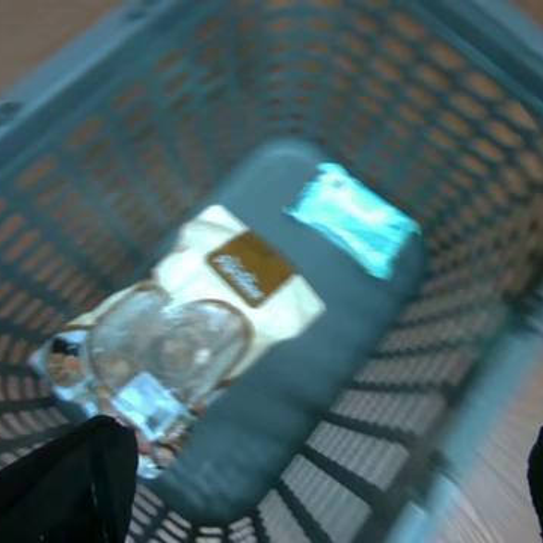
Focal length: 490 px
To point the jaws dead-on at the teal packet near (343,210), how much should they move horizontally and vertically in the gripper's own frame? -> 1.4 centimeters right and 9.3 centimeters down.
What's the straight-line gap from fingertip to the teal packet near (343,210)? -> 42.4 centimeters.
